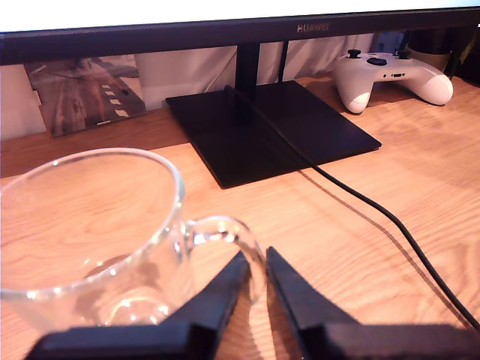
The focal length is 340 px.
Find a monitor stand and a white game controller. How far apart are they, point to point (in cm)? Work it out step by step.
Monitor stand: at (238, 148), depth ≈ 33.8 cm
White game controller: at (355, 73), depth ≈ 42.7 cm
Offset across the image ≈ 17.8 cm
Depth offset = 42.7 − 33.8 = 8.9 cm
Straight-line distance = √(offset across the image² + depth offset²) = √(17.8² + 8.9²) = 19.9 cm
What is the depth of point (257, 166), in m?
0.31
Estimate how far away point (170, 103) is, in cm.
40.5
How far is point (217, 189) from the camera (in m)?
0.29
